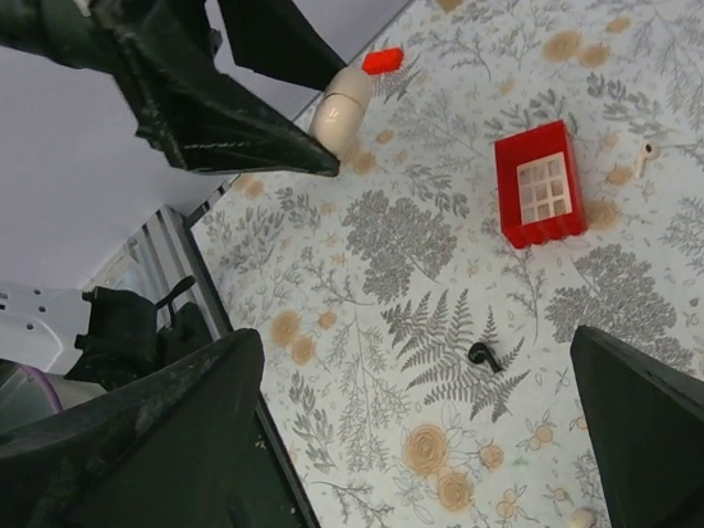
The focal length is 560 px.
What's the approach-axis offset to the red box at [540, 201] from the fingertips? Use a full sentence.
The fingertips would come level with the red box at [540, 201] after a forward move of 11.0 inches.
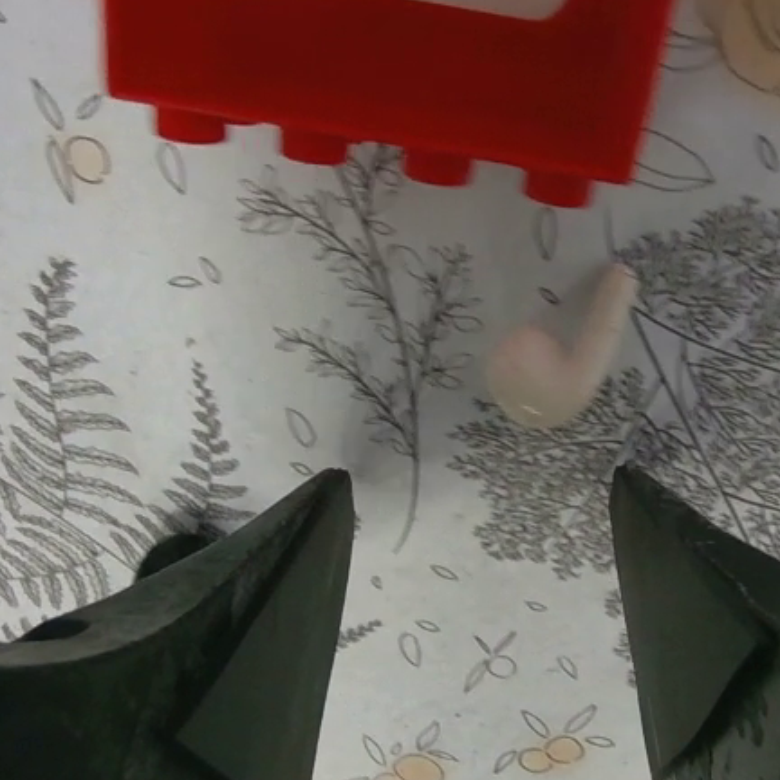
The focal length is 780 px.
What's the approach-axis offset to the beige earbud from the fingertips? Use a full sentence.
The fingertips would come level with the beige earbud after a forward move of 0.5 inches.
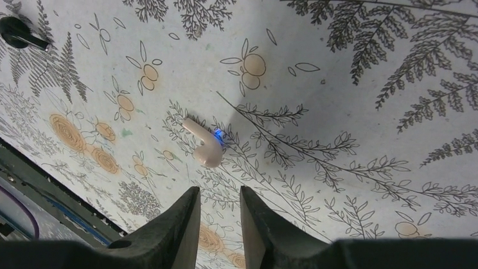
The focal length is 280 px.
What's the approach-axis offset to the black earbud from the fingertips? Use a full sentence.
The fingertips would come level with the black earbud after a forward move of 3.2 inches.
